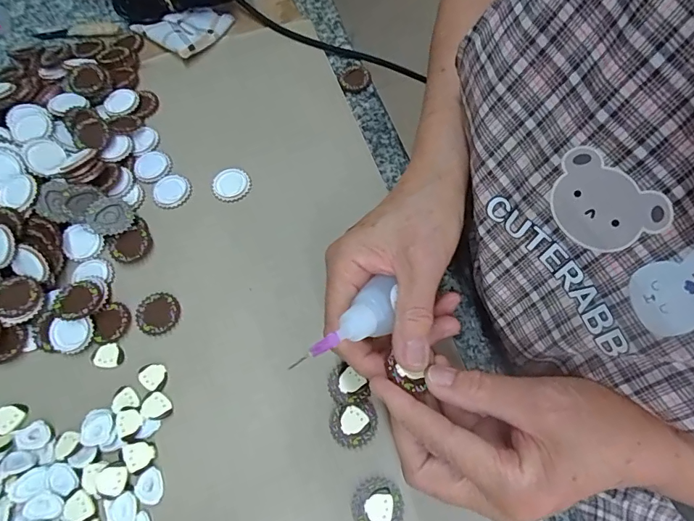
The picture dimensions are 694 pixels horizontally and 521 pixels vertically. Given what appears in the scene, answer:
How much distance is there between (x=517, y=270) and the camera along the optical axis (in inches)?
8.85

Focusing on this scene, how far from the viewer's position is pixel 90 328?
307 mm

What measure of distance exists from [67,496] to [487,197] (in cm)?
29.5

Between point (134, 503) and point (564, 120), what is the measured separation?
1.030 feet

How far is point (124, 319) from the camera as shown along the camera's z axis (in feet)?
1.017

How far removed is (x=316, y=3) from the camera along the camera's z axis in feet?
1.437

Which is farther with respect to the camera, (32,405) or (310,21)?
(310,21)

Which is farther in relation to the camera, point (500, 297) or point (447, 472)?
point (500, 297)

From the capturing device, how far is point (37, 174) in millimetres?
338

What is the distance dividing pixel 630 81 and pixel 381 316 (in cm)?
15.3

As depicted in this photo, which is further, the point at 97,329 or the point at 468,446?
the point at 97,329

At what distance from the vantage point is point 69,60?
39.4 centimetres

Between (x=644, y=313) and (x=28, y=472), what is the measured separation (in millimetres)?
345

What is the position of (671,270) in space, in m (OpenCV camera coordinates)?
(0.140, 0.004, 0.172)

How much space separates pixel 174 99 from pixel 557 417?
384 millimetres

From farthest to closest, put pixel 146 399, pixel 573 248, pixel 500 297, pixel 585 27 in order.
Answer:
pixel 146 399 > pixel 500 297 > pixel 573 248 > pixel 585 27

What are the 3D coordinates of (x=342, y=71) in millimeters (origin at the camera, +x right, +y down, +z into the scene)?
(-2, -172, 395)

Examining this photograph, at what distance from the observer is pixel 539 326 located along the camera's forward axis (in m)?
0.217

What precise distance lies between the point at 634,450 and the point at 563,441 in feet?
0.110

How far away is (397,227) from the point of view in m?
0.232

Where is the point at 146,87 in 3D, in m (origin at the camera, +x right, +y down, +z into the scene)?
(-0.172, -0.151, 0.395)

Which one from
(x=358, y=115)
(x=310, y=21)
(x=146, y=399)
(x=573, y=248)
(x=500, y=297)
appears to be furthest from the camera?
(x=310, y=21)

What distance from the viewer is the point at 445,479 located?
20.5 centimetres
